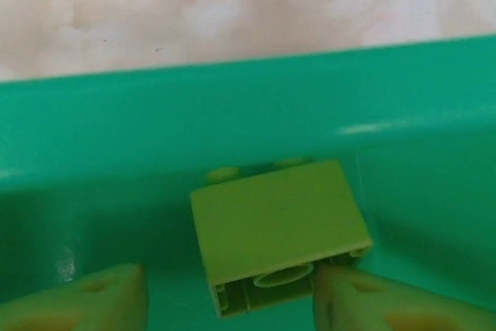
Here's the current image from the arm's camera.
in-plane offset from the gripper axis to the green container located at 18,210 (metres; use signs: + is right and down)	-0.05, -0.01
distance, fingertips to the lime green lego located at 269,225 (metres)	0.02
